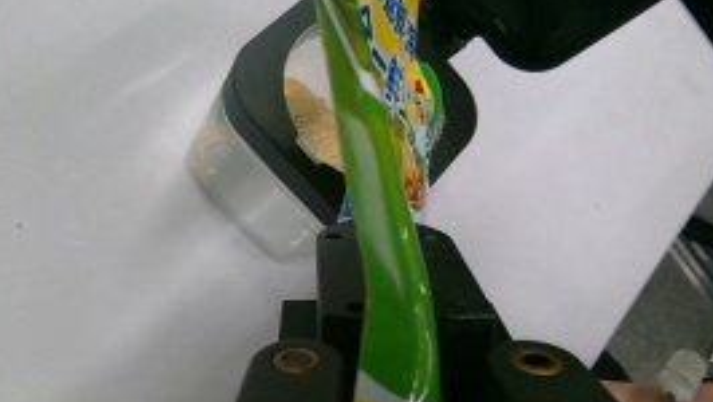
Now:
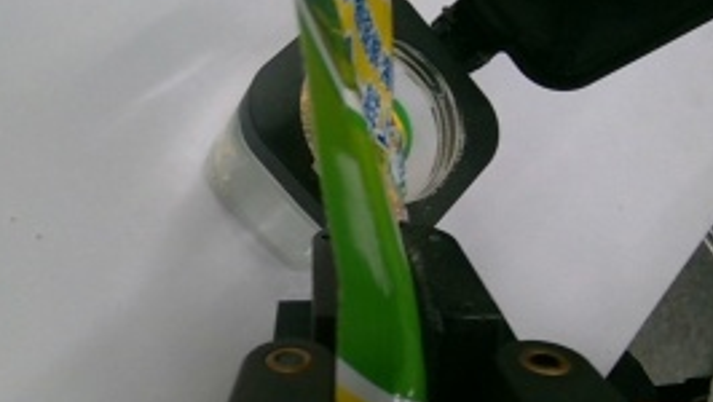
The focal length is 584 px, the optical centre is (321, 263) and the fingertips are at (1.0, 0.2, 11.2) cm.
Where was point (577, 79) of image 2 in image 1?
[550, 58]
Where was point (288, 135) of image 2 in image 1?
[276, 121]
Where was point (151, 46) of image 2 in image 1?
[132, 42]
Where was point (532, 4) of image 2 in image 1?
out of view
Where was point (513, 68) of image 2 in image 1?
[488, 51]
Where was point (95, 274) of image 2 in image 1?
[77, 266]
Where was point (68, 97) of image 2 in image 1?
[49, 89]
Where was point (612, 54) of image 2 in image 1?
[582, 33]
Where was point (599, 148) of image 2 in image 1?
[572, 146]
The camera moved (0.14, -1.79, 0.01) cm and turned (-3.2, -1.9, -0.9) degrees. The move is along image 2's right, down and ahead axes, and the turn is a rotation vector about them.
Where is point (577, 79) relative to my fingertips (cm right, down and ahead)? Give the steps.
Same point in image 1: (550, 58)
Lens distortion: small
With the camera's turn undone = (550, 58) rotated by (3.2, 1.9, 0.9) degrees = (581, 21)
Parallax in y = 21 − 79 = -58 px
Pixels from centre = 21 − 263 = -242 px
Depth = (focal length × move down − pixels from centre × move ahead) ÷ parallax = (584 × (-1.79) − (-242) × 0.01) ÷ (-58) = (-1045.36 − (-2.42)) ÷ (-58) = -1042.94 ÷ (-58) = 18.0 cm
Right of the camera = (x − centre x) × depth ÷ focal length = (577 − 321) × 18.0 ÷ 584 = 7.9 cm
Down from the camera = (y − centre y) × depth ÷ focal length = (79 − 263) × 18.0 ÷ 584 = -5.7 cm
Offset = (right, down, depth) − fingertips = (7.9, -5.7, 18.0) − (1.0, 0.2, 11.2) = (6.9, -5.9, 6.8) cm
Is that point where the fingertips would close? no
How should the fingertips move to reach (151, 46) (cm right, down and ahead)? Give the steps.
Same point in image 1: (132, 42)
Lens distortion: small
With the camera's turn undone = (132, 42) rotated by (3.2, 1.9, 0.9) degrees = (153, 3)
Parallax in y = 3 − 46 = -43 px
Pixels from centre = 3 − 263 = -260 px
Depth = (focal length × move down − pixels from centre × move ahead) ÷ parallax = (584 × (-1.79) − (-260) × 0.01) ÷ (-43) = (-1045.36 − (-2.6)) ÷ (-43) = -1042.76 ÷ (-43) = 24.3 cm
Right of the camera = (x − centre x) × depth ÷ focal length = (151 − 321) × 24.3 ÷ 584 = -7.1 cm
Down from the camera = (y − centre y) × depth ÷ focal length = (46 − 263) × 24.3 ÷ 584 = -9.0 cm
Offset = (right, down, depth) − fingertips = (-7.1, -9.0, 24.3) − (1.0, 0.2, 11.2) = (-8.1, -9.2, 13.1) cm
Is that point where the fingertips would close? no
